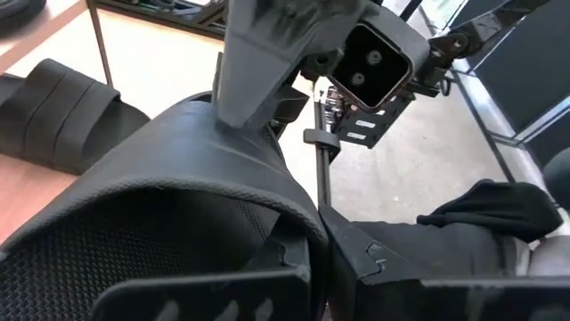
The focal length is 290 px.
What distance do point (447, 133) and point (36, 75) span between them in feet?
7.669

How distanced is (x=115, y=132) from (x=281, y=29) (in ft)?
0.965

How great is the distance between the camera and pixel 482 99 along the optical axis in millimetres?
2653

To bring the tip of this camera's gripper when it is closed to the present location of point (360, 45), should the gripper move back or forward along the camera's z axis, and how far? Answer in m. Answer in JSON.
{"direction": "forward", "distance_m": 0.050}

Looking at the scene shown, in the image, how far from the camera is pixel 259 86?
0.109 metres

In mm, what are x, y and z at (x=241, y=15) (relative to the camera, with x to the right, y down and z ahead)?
(-18, -57, 111)

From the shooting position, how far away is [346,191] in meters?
1.486

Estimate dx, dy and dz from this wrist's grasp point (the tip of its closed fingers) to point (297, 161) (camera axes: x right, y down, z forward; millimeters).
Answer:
(5, -21, 301)

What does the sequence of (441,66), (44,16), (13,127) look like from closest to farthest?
(44,16) → (13,127) → (441,66)

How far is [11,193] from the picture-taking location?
0.280 metres

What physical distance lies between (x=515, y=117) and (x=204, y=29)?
281.5 cm

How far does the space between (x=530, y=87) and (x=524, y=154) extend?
561mm

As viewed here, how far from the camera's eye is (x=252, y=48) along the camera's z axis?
4.35 inches

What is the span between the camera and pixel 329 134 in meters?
0.458

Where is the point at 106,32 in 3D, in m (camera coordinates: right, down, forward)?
(-0.292, -0.211, 0.461)

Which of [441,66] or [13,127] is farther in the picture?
[441,66]

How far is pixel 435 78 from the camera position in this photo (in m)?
0.566

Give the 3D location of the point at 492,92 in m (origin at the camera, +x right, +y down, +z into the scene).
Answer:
(1.873, -0.651, 2.615)

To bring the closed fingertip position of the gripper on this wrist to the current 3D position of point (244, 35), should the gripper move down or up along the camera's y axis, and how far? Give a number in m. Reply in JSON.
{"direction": "up", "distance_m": 0.068}

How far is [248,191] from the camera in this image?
0.251 ft

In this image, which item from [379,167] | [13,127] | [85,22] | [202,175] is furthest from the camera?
[379,167]

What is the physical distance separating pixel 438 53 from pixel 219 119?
559mm

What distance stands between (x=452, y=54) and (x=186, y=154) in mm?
588

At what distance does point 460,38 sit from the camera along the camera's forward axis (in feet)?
1.665

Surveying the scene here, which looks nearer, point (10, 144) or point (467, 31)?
point (10, 144)

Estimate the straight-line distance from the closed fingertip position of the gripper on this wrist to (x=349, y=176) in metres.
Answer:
1.474

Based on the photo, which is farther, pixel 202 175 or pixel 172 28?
pixel 172 28
